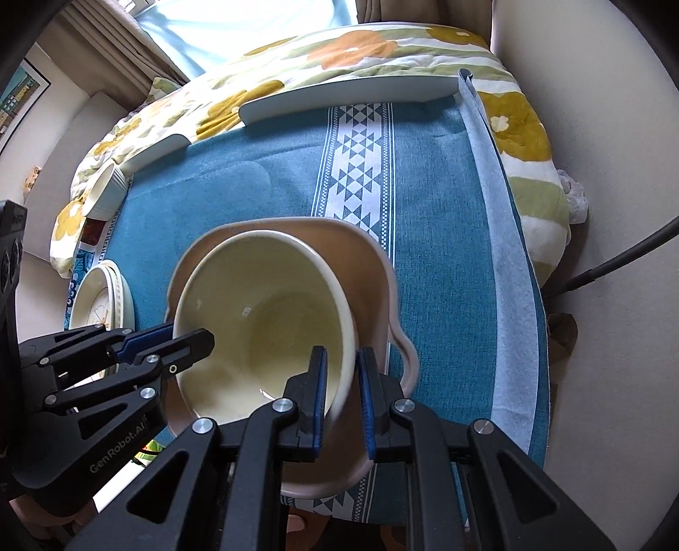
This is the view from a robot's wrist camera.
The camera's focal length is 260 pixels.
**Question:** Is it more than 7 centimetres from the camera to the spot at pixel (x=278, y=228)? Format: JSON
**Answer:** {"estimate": true}

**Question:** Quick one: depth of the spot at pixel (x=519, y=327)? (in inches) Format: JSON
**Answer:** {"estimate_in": 5.6}

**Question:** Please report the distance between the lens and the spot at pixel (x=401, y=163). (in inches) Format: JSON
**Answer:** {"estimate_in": 8.9}

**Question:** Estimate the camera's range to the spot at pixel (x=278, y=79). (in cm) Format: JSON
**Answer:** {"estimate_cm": 65.0}

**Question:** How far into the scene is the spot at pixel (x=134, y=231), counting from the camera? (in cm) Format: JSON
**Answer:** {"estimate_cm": 31.5}

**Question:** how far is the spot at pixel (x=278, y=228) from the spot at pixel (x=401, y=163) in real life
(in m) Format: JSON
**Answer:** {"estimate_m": 0.145}

